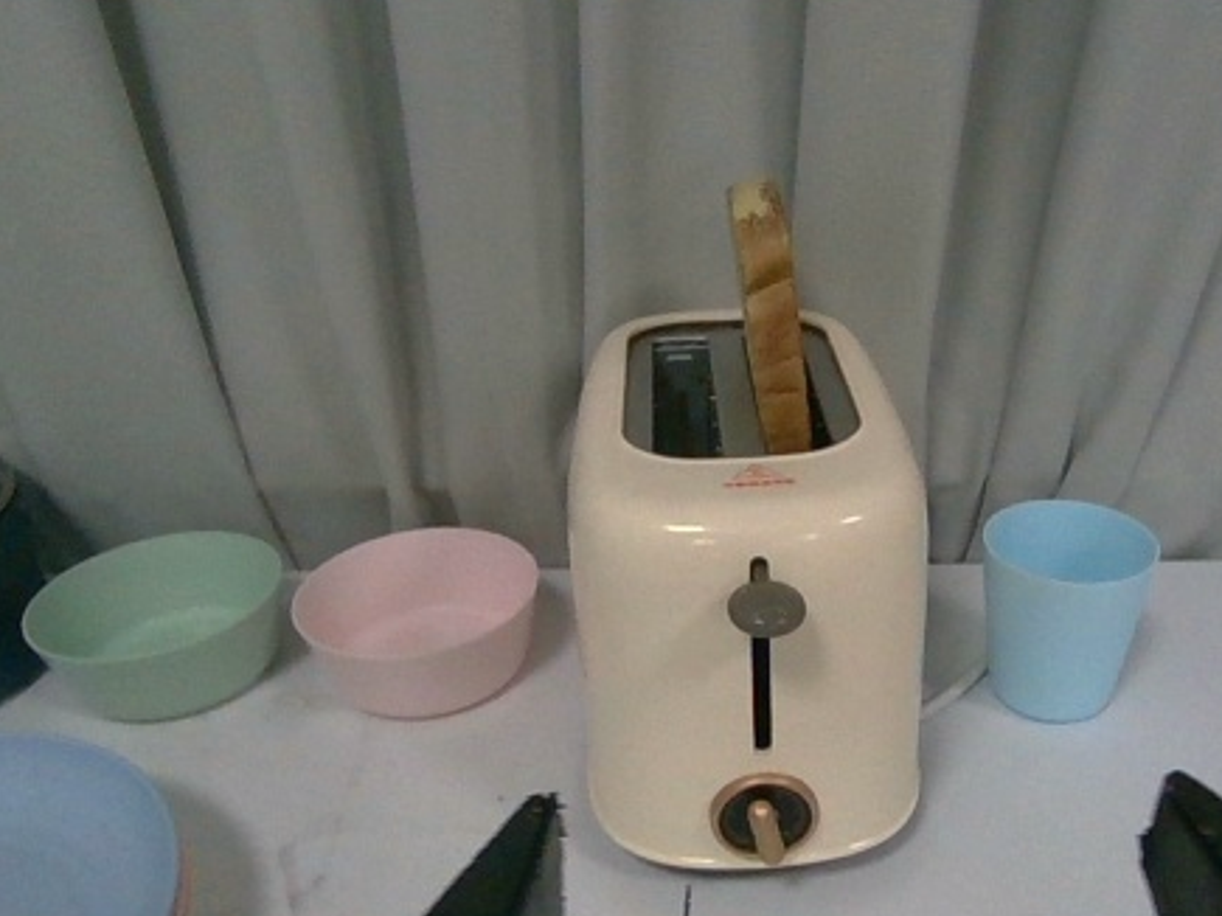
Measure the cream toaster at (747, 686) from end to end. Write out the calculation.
Real span ≈ 20.0 cm
Opposite edges: (747, 372), (747, 866)
Span in pixels = 866 − 372 = 494 px
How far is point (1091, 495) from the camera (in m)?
0.594
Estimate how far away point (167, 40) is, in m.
0.479
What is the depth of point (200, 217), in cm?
52.1
